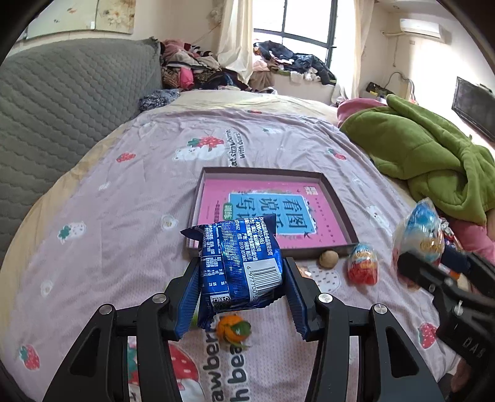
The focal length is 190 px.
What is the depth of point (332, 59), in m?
2.297
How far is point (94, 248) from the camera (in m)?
0.269
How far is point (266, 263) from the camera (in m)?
0.110
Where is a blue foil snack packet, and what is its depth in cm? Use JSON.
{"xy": [239, 251], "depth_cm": 11.0}
